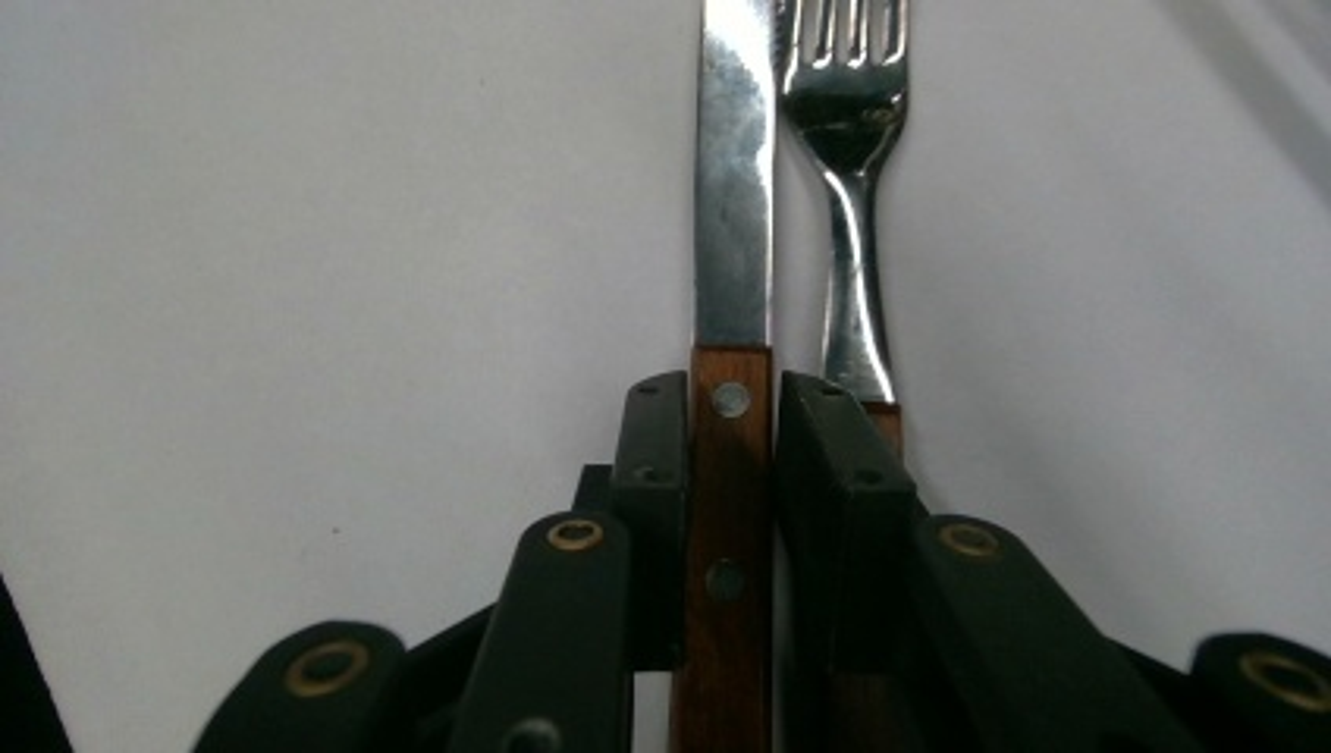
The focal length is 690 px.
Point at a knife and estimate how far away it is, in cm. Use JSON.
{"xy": [723, 679], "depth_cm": 8.7}
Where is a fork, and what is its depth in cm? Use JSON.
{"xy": [842, 76], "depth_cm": 12.3}
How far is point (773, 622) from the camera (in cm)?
9.1
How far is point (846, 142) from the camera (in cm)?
12.0
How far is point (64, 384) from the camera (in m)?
0.120
